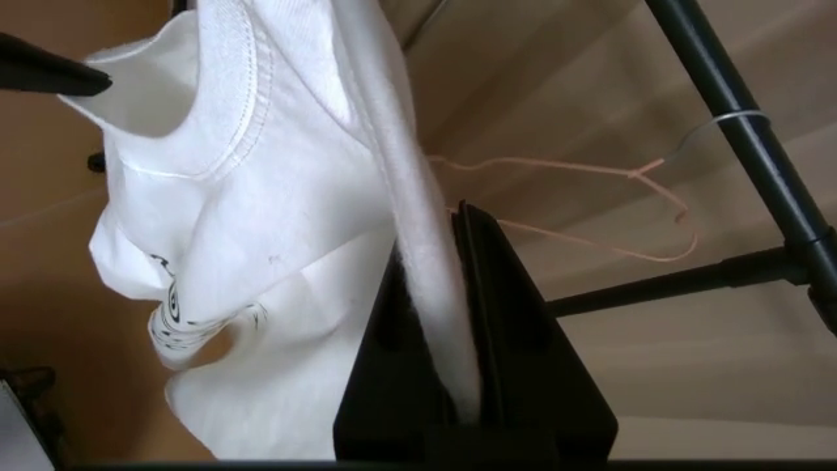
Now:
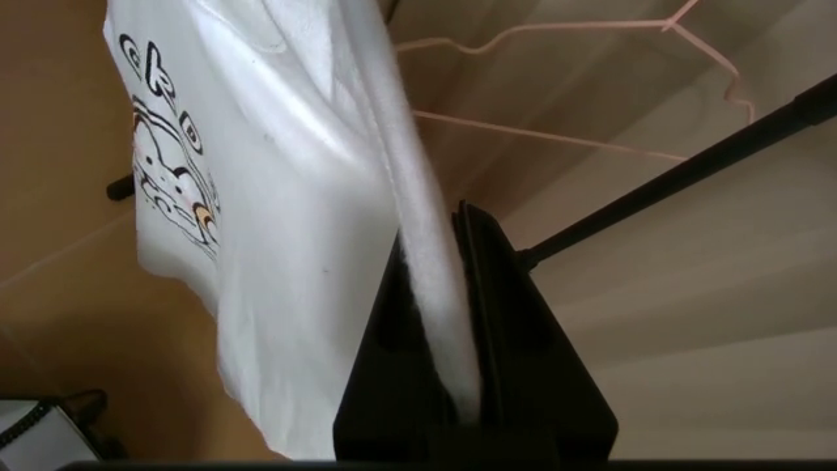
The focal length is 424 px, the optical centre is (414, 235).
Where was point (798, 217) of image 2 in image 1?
[723, 328]
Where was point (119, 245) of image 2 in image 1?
[93, 219]
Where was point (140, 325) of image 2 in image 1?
[100, 302]
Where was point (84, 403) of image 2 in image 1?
[31, 380]
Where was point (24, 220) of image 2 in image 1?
out of view
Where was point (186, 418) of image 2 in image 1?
[131, 402]
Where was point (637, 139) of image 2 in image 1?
[601, 229]
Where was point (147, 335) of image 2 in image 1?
[105, 314]
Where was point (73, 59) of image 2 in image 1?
[77, 22]
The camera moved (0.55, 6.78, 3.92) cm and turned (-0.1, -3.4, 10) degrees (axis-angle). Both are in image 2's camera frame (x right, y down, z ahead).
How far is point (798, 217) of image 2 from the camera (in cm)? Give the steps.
Same point in image 1: (723, 328)
Lens distortion: small
Corrected for the turn = (723, 328) rotated by (0.1, 3.4, -10) degrees = (775, 272)
Disparity in y = 272 − 217 = 55 px
Pixels from centre = 272 − 235 = 37 px
Depth = (focal length × move down − pixels from centre × move ahead) ÷ disparity = (424 × 6.78 − 37 × 3.92) ÷ 55 = (2874.72 − 145.04) ÷ 55 = 2729.68 ÷ 55 = 49.6 cm
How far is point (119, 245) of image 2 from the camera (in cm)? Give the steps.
Same point in image 1: (93, 219)
Lens distortion: small
Corrected for the turn = (93, 219) rotated by (0.1, 3.4, -10) degrees = (133, 270)
Disparity in y = 270 − 245 = 25 px
Pixels from centre = 270 − 235 = 35 px
Depth = (focal length × move down − pixels from centre × move ahead) ÷ disparity = (424 × 6.78 − 35 × 3.92) ÷ 25 = (2874.72 − 137.2) ÷ 25 = 2737.52 ÷ 25 = 109.5 cm
